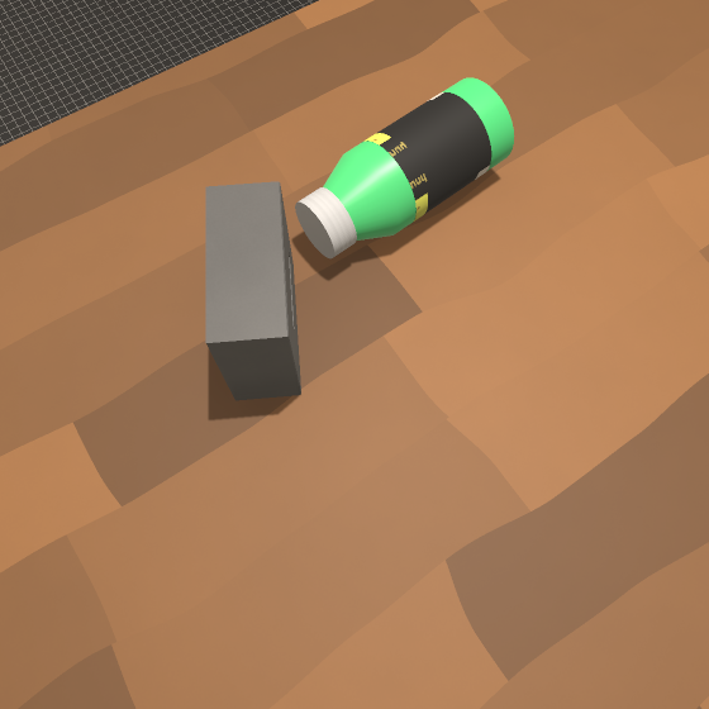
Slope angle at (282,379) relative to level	90°
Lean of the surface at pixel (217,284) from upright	90°
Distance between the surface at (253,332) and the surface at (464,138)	14 cm
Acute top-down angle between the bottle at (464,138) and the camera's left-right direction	38°
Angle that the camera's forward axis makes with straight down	23°
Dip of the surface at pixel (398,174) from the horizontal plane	28°
